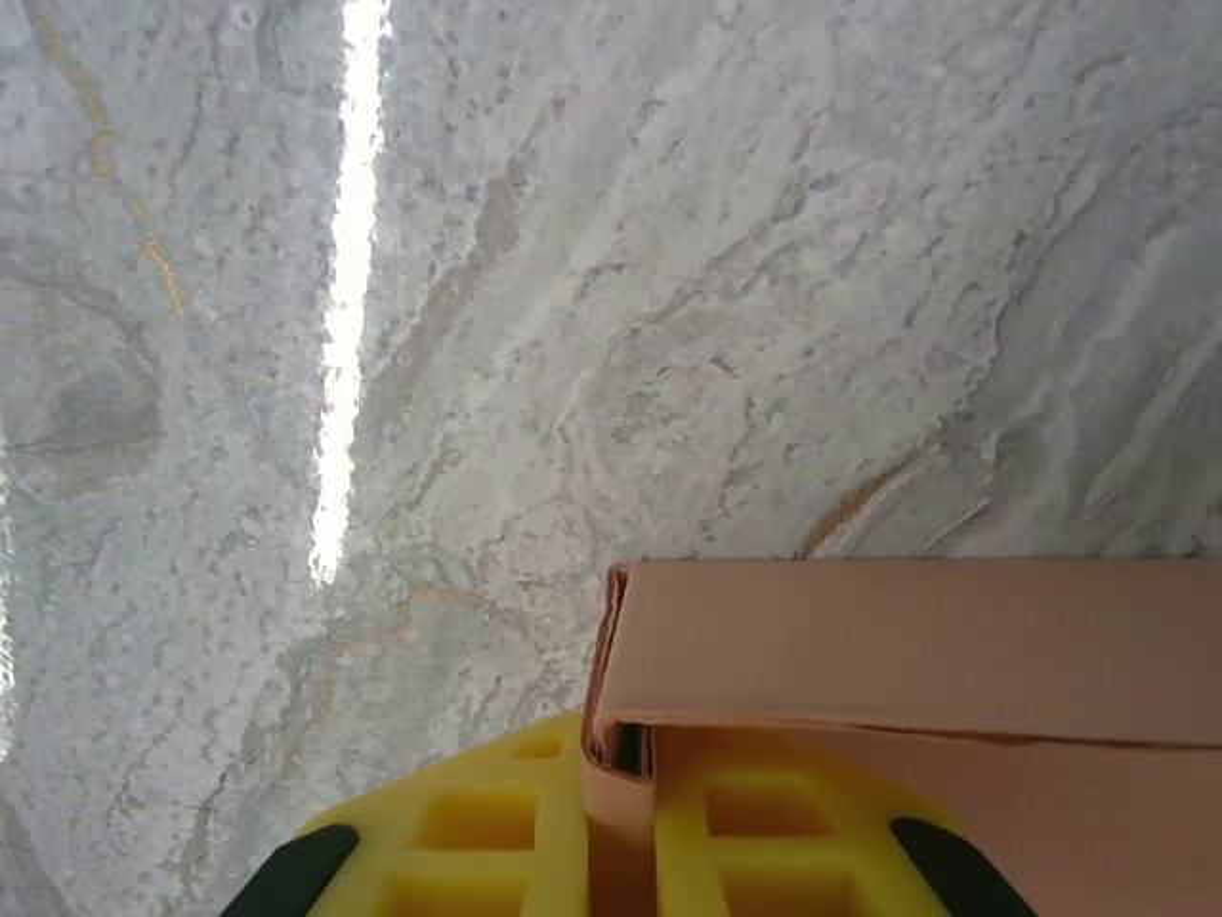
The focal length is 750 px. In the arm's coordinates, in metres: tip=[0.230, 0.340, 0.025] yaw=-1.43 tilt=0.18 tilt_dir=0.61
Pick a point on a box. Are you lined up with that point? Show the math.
Box: at (1041, 696)
Where the gripper would land: (622, 741)
Offset right in the picture ~ 0.039 m
Offset up in the picture ~ 0.020 m
Picture right, in the arm's axes = (cos(yaw), sin(yaw)) = (cos(-1.43), sin(-1.43)) = (0.140, -0.990)
Picture up, in the arm's axes = (-sin(yaw), cos(yaw)) = (0.990, 0.140)
Move = offset right * picture right + offset up * picture up = 0.039 * (0.140, -0.990) + 0.020 * (0.990, 0.140) = (0.025, -0.036) m
Target = tip + move = (0.230, 0.340) + (0.025, -0.036) = (0.255, 0.304) m
Distance to move = sqrt(0.025**2 + (-0.036)**2) = 0.044 m
Lined up (within 0.02 m)? 0.044 >= 0.02, so no
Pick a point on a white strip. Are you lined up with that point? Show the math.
White strip: at (354, 285)
Where the gripper would land: (622, 741)
Offset right in the picture ~ -0.034 m
Offset up in the picture ~ 0.055 m
Picture right, in the arm's axes = (cos(yaw), sin(yaw)) = (cos(-1.43), sin(-1.43)) = (0.140, -0.990)
Picture up, in the arm's axes = (-sin(yaw), cos(yaw)) = (0.990, 0.140)
Move = offset right * picture right + offset up * picture up = -0.034 * (0.140, -0.990) + 0.055 * (0.990, 0.140) = (0.050, 0.041) m
Target = tip + move = (0.230, 0.340) + (0.050, 0.041) = (0.280, 0.381) m
Distance to move = sqrt(0.050**2 + 0.041**2) = 0.065 m
Lined up (within 0.02 m)? 0.065 >= 0.02, so no
